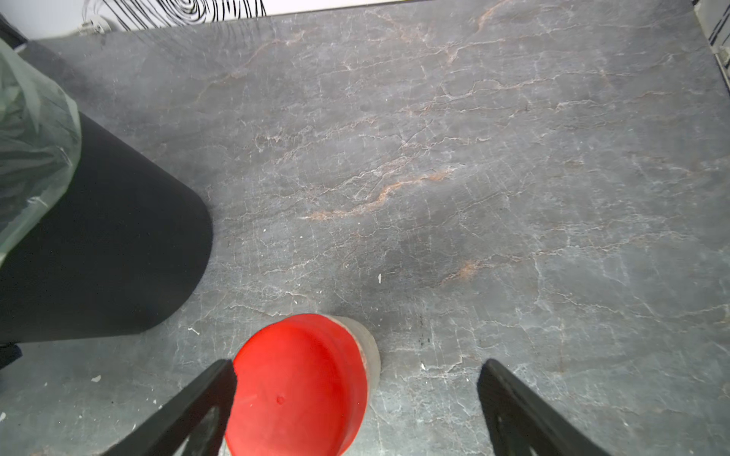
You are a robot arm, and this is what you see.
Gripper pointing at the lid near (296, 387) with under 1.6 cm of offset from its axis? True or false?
false
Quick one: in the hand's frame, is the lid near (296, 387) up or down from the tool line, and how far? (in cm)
down: 2.7 cm
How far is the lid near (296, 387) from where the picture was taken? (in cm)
11.8 cm
